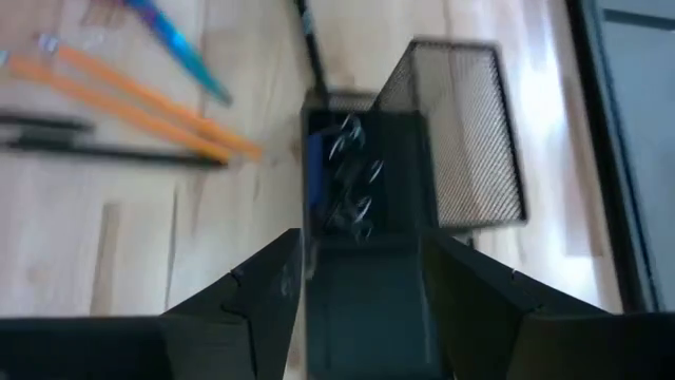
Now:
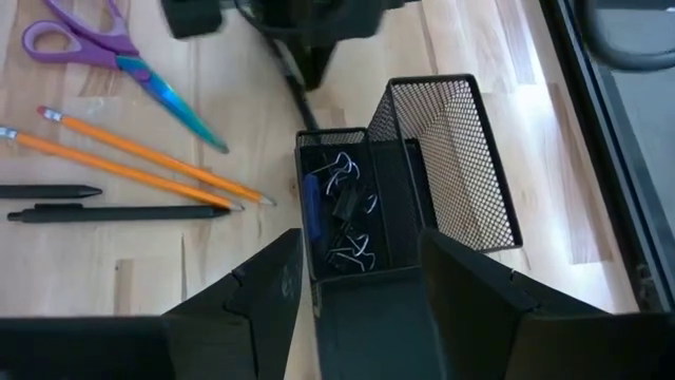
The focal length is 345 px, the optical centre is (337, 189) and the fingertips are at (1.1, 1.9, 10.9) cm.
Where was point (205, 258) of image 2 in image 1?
[198, 210]
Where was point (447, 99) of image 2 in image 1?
[468, 71]
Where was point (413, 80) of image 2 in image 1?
[437, 44]
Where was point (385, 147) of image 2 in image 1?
[395, 115]
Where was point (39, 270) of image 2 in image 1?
[20, 204]
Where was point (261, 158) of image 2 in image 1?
[266, 113]
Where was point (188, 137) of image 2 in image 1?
[191, 85]
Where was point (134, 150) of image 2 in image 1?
[132, 91]
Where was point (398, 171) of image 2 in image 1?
[405, 142]
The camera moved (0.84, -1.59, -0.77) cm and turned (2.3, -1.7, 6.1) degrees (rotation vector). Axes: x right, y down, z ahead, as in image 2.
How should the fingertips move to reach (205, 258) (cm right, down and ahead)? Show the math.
Same point in image 1: (198, 210)
Lens distortion: small
Without the rotation = (198, 210) rotated by (-2.3, 1.7, -6.1) degrees = (213, 238)
Shift in y = 238 - 258 = -20 px
Pixels from centre = 238 - 189 = 49 px
Depth = (focal length * move down - pixels from centre * move ahead) / shift = (345 * (-1.59) - 49 * (-0.77)) / (-20) = (-548.55 - (-37.73)) / (-20) = -510.82 / (-20) = 25.5 cm
Right of the camera = (x - centre x) * depth / focal length = (205 - 337) * 25.5 / 345 = -9.8 cm
Down from the camera = (y - centre y) * depth / focal length = (258 - 189) * 25.5 / 345 = 5.1 cm
From the fingertips = (right, down, depth) - fingertips = (-9.8, 5.1, 25.5) - (1.1, 1.9, 10.9) = (-10.9, 3.2, 14.6) cm
If I closed now, would that point be between the fingertips? no
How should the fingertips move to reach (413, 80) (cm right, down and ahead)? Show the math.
Same point in image 1: (437, 44)
Lens distortion: small
Without the rotation = (437, 44) rotated by (-2.3, 1.7, -6.1) degrees = (431, 49)
Shift in y = 49 - 80 = -31 px
Pixels from centre = 49 - 189 = -140 px
Depth = (focal length * move down - pixels from centre * move ahead) / shift = (345 * (-1.59) - (-140) * (-0.77)) / (-31) = (-548.55 - 107.8) / (-31) = -656.35 / (-31) = 21.2 cm
Right of the camera = (x - centre x) * depth / focal length = (413 - 337) * 21.2 / 345 = 4.7 cm
Down from the camera = (y - centre y) * depth / focal length = (80 - 189) * 21.2 / 345 = -6.7 cm
From the fingertips = (right, down, depth) - fingertips = (4.7, -6.7, 21.2) - (1.1, 1.9, 10.9) = (3.6, -8.6, 10.3) cm
If I closed now, would that point be between the fingertips? no
